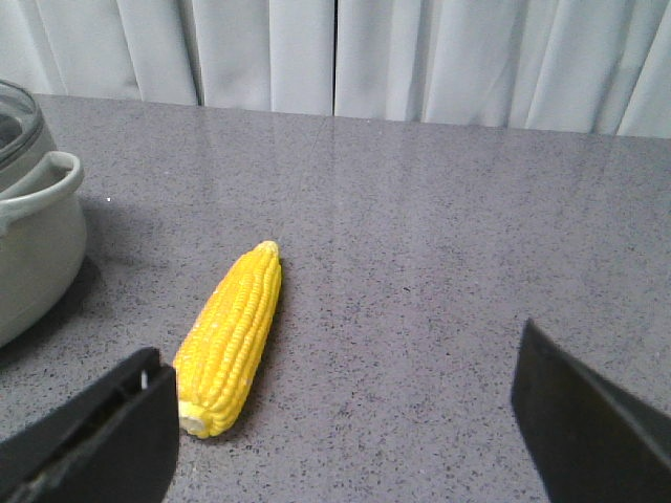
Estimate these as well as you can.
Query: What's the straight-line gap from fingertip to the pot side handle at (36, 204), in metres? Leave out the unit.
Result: 0.283
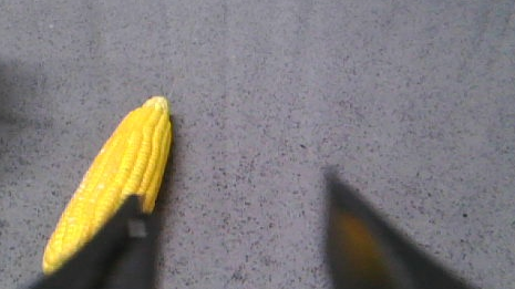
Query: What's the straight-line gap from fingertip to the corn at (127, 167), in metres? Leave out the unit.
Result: 0.252
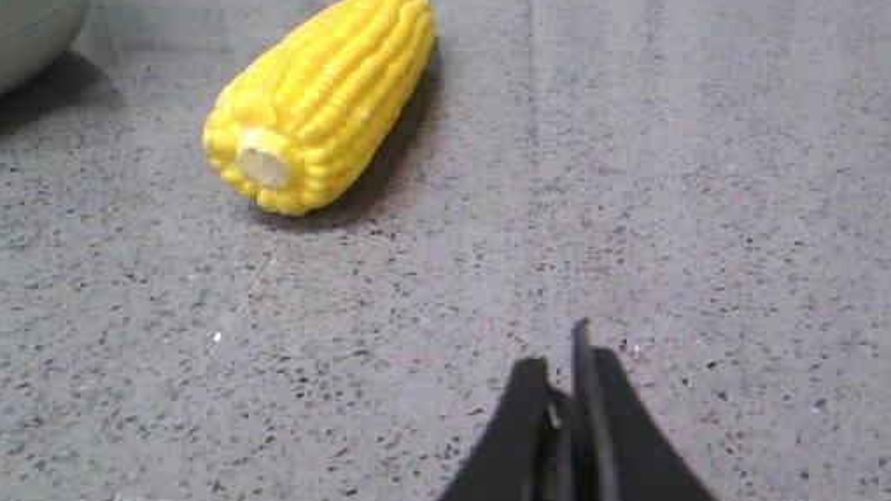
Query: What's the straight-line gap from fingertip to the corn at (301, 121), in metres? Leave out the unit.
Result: 0.181
